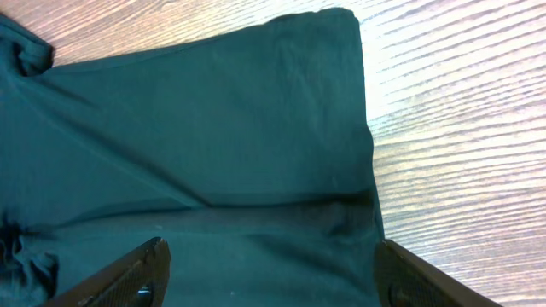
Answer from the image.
What is the projected distance from the fingertips to the cloth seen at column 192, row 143 along the approach direction? Answer in cm. 21
lateral offset of the cloth from the gripper fingers? Answer in cm. 9 to the left
